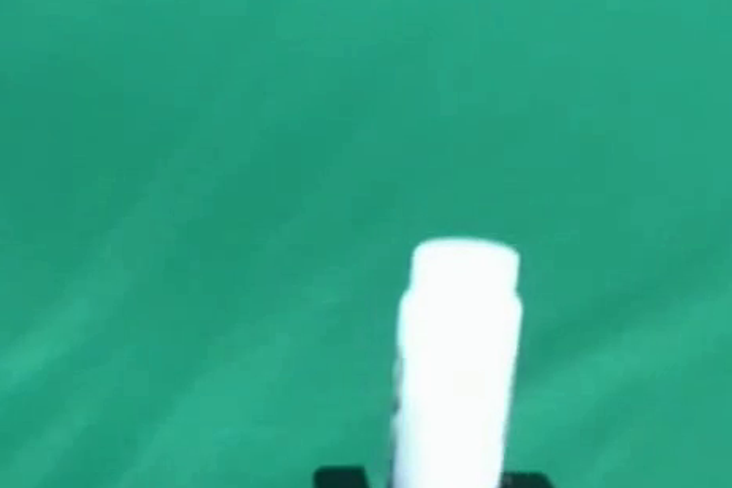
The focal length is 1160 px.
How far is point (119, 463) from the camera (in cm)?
29.1
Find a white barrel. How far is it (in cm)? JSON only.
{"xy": [455, 411], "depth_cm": 15.1}
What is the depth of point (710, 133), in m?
0.333
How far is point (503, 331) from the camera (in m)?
0.149
